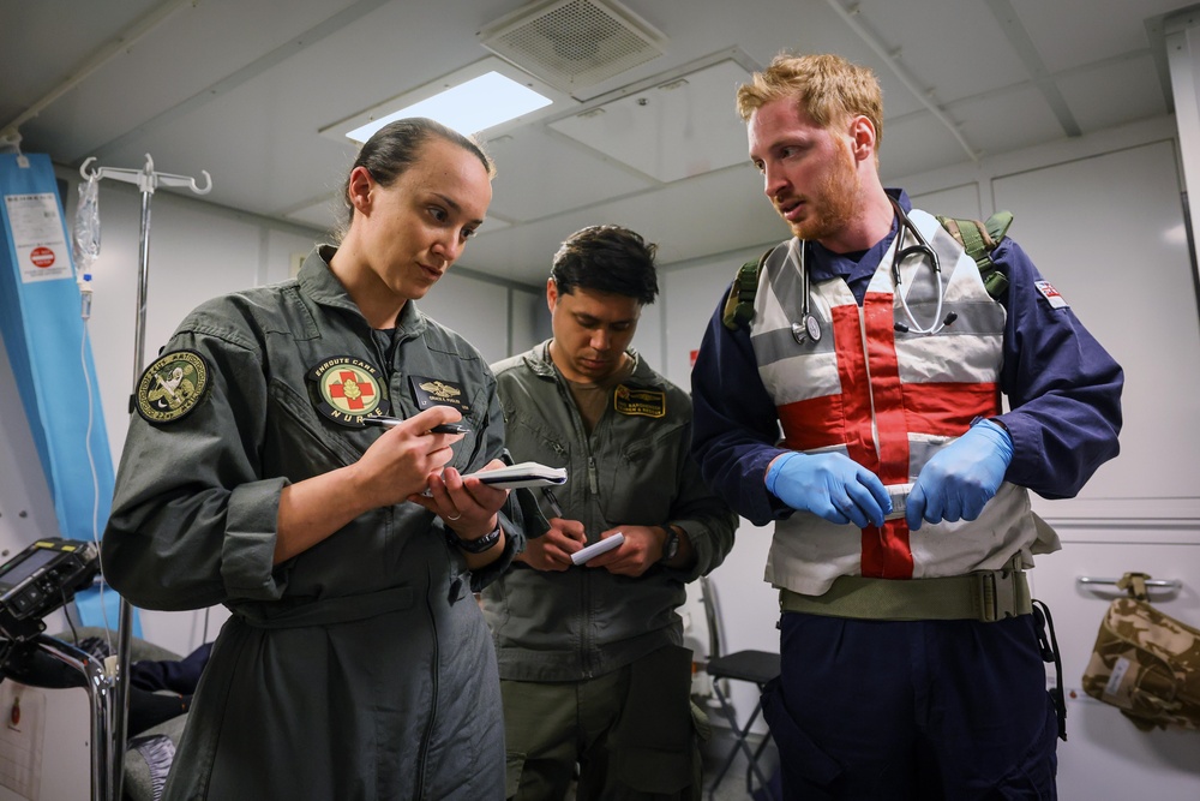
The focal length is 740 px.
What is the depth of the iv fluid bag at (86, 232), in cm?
258.8
